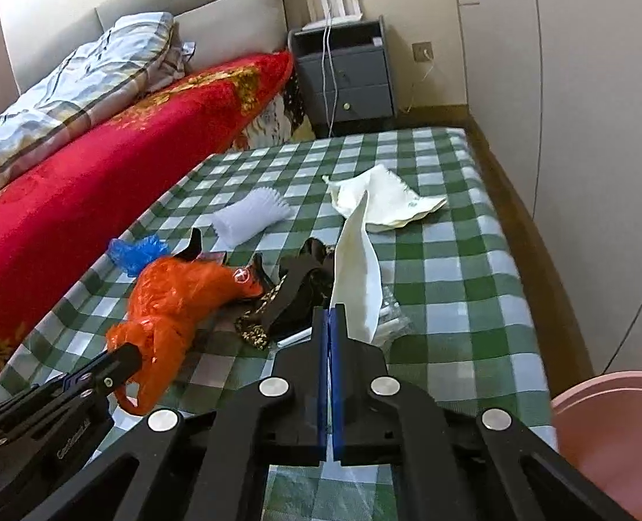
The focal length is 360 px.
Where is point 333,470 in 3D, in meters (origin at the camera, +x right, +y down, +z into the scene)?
(0.007, 0.127, 0.188)

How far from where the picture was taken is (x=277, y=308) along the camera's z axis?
0.894 ft

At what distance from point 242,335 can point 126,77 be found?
971 mm

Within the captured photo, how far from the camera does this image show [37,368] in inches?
11.33

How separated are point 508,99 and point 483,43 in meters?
0.28

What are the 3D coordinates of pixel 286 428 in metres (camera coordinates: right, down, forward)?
(-0.008, 0.038, 0.074)

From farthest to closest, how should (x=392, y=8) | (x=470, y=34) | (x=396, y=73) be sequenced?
(x=396, y=73) → (x=392, y=8) → (x=470, y=34)

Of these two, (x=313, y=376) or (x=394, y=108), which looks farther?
(x=394, y=108)

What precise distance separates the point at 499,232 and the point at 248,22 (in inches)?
47.27

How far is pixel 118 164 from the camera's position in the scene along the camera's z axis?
469mm

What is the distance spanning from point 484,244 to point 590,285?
1.016ft

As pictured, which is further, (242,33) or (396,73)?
(396,73)

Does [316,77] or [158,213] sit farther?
[316,77]

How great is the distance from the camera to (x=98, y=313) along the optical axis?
1.155 ft

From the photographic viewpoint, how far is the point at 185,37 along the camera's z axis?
1110 millimetres

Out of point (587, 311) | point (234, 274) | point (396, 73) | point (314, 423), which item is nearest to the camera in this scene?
point (314, 423)

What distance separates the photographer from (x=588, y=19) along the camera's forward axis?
0.29 m

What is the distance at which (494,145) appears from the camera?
39.97 inches

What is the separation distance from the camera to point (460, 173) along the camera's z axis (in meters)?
0.42

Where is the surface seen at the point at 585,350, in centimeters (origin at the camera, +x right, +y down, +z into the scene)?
(43.1, 15.9, 45.4)

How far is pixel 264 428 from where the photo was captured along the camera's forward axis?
73mm

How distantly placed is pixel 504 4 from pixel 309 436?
933 millimetres

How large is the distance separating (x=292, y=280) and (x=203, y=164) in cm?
45.9
